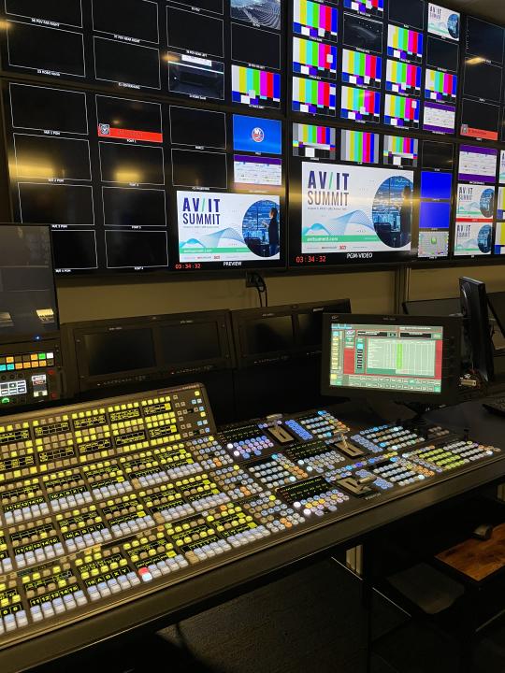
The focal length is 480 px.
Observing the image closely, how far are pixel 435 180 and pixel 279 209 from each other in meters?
1.08

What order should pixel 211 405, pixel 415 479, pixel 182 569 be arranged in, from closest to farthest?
pixel 182 569
pixel 415 479
pixel 211 405

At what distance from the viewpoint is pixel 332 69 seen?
2318 mm

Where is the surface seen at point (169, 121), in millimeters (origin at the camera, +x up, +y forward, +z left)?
(870, 1943, 334)

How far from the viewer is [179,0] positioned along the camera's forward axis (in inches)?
74.9

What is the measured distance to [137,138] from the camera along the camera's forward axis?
1.89m

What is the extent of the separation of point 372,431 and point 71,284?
4.21 ft

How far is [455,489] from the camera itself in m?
1.25

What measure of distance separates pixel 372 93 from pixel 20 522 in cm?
243

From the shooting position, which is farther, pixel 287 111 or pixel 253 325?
pixel 287 111

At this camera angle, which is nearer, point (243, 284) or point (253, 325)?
point (253, 325)

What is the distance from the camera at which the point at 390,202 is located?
2576 mm

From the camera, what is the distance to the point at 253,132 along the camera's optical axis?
213 cm

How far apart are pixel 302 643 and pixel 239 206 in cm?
178

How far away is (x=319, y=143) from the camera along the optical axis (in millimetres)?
2311

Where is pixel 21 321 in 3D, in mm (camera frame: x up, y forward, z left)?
(42, 1314, 632)

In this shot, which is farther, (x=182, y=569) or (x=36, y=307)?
(x=36, y=307)

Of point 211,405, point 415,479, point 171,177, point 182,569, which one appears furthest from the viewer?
point 171,177

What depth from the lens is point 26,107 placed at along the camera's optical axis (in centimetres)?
168

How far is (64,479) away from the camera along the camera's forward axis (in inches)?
47.2

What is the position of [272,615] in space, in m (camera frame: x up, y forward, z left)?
(-1.12, 1.93, -0.08)

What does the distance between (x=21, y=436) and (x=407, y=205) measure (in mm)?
2232

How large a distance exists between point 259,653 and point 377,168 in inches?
88.8
